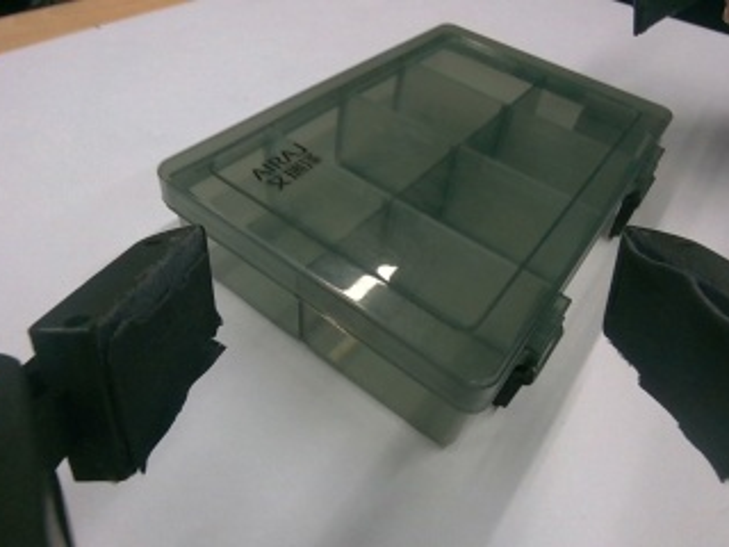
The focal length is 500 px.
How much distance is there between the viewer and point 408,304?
14.2 centimetres

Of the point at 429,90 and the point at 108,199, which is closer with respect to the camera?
the point at 108,199

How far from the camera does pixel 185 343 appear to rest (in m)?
0.084

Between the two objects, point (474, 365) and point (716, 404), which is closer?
point (716, 404)

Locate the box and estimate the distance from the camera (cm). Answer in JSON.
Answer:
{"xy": [408, 217], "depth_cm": 17.1}

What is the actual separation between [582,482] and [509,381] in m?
0.040

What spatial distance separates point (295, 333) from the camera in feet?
0.598

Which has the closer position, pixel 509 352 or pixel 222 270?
pixel 509 352

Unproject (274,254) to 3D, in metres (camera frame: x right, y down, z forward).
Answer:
(-0.028, -0.006, 0.153)

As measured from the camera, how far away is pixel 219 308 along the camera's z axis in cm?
19.1

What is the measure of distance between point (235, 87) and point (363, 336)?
22.1cm

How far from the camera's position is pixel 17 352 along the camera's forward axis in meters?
0.171

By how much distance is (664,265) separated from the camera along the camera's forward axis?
3.04 inches

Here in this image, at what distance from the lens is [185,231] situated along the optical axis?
9.0 centimetres

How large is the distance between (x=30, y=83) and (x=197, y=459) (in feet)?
0.839

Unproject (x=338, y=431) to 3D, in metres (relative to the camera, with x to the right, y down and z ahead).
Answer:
(-0.009, 0.052, 0.162)

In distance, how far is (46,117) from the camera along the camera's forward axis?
0.873 ft

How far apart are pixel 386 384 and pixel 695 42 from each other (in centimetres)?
46.8
